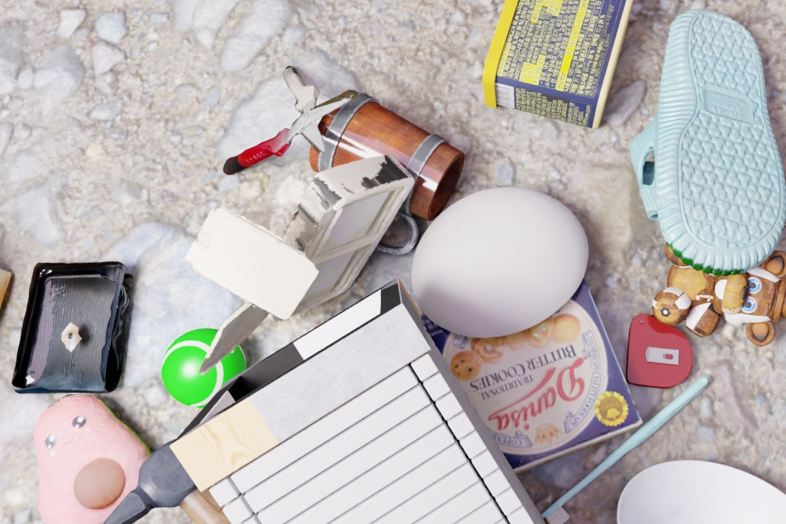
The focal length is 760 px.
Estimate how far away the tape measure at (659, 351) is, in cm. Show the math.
Endpoints: (653, 315), (653, 387)
True span ~ 5.9 cm
Apparent span = 387 - 315 = 72 px
Depth = focal length * true span / apparent span = 760 * 5.9 / 72 = 62.3 cm
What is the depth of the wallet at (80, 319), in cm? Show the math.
Endpoints: (72, 263), (72, 392)
True span ~ 11.3 cm
Apparent span = 392 - 263 = 129 px
Depth = focal length * true span / apparent span = 760 * 11.3 / 129 = 66.6 cm
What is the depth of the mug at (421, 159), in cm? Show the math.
Endpoints: (320, 122), (441, 211)
True span ~ 13.0 cm
Apparent span = sqrt((441 - 320)**2 + (211 - 122)**2) = 150 px
Depth = focal length * true span / apparent span = 760 * 13.0 / 150 = 65.9 cm
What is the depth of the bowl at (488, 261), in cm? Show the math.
Endpoints: (411, 262), (588, 261)
True span ~ 14.2 cm
Apparent span = sqrt((588 - 411)**2 + (262 - 261)**2) = 177 px
Depth = focal length * true span / apparent span = 760 * 14.2 / 177 = 61.0 cm
